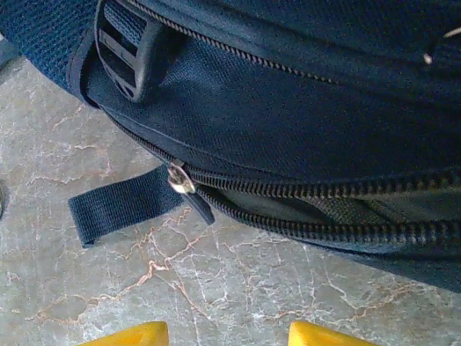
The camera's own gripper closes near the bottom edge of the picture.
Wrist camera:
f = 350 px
Operator: Tell me if the black plastic strap buckle is further right than the fingers. Format: JSON
Robot: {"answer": false}
Operator: If the hand keeps moving straight where it points, how far until the fingertips are level with the black plastic strap buckle? I need it in mm. Format: JSON
Robot: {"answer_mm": 57}
